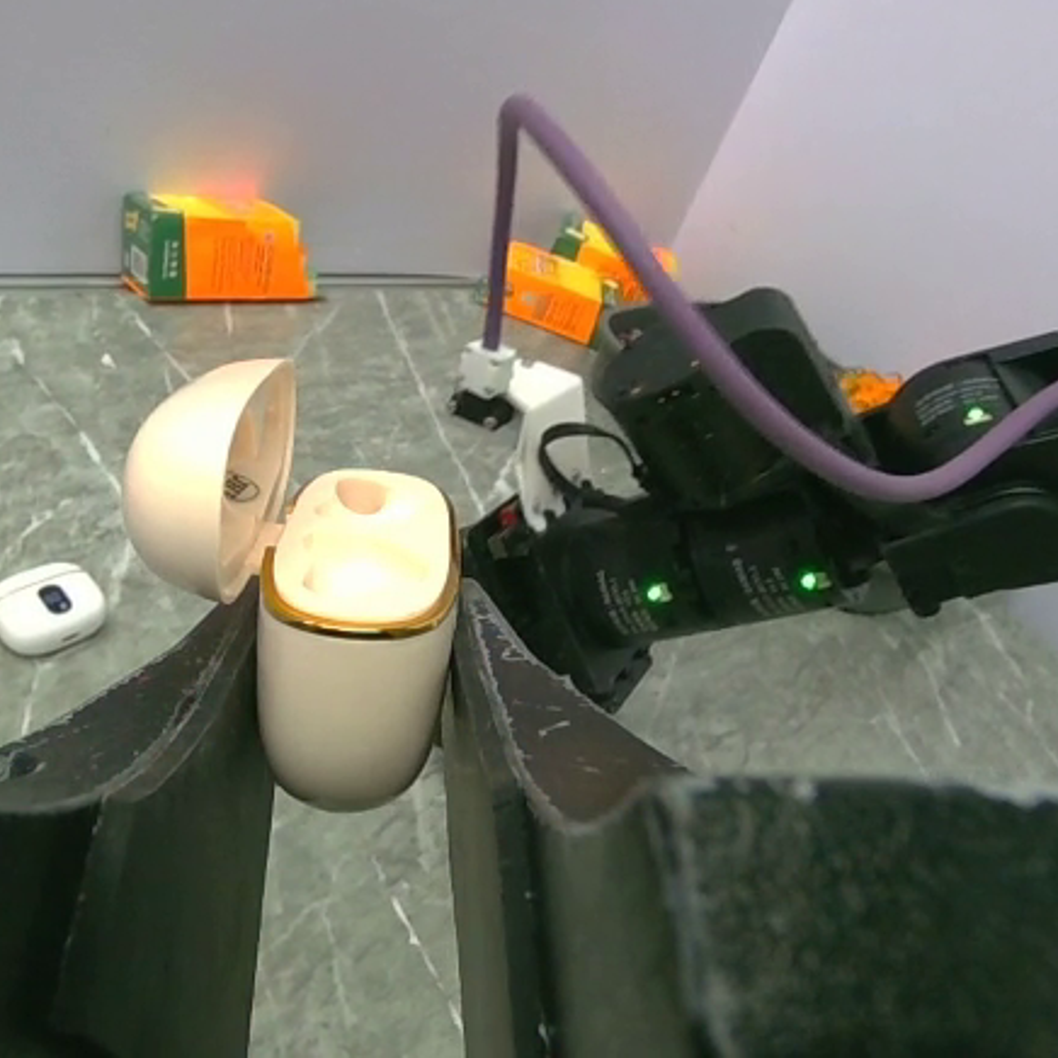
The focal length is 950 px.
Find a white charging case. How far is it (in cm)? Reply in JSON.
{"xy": [52, 607], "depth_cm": 46.0}
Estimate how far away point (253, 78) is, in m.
0.734
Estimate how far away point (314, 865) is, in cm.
42.0
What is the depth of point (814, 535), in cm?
32.4
